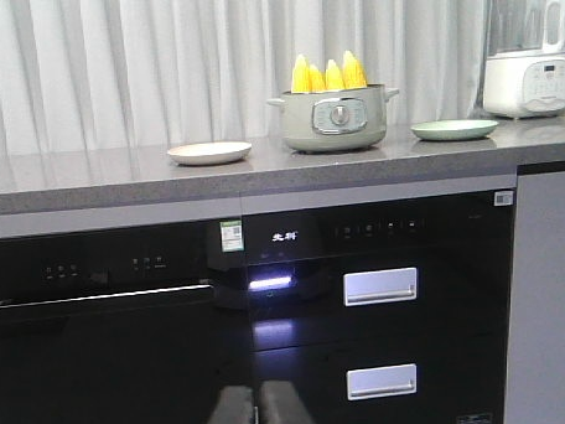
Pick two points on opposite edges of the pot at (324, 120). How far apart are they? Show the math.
Real span ≈ 24.1 cm
Opposite edges: (282, 124), (386, 115)
Span in the image = √((386 - 282)² + (124 - 115)²) = 104 px
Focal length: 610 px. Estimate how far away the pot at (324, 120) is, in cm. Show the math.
Depth = focal length × real span / span in the image = 610 × 24.1 / 104 = 141.4 cm
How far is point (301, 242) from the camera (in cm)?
126.2
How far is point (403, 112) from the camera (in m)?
1.893
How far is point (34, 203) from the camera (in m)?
1.180
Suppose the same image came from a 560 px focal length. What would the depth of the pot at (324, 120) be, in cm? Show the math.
Depth = focal length × real span / span in the image = 560 × 24.1 / 104 = 129.8 cm
